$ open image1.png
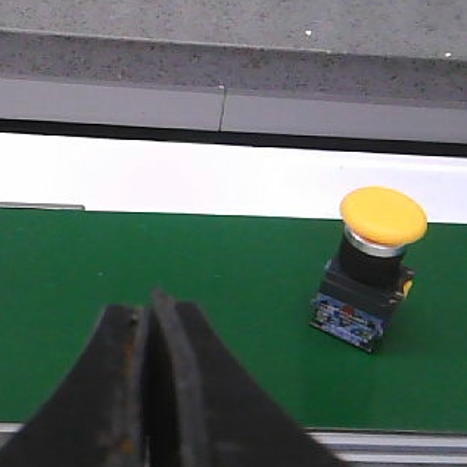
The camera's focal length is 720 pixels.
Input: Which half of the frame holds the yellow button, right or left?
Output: right
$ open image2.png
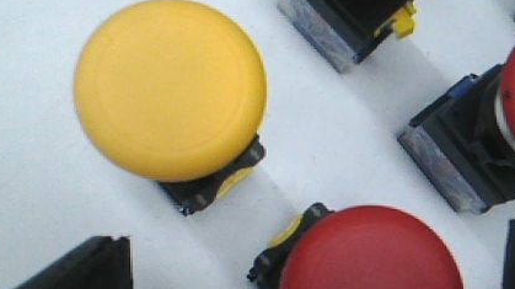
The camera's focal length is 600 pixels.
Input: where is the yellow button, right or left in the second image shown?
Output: left
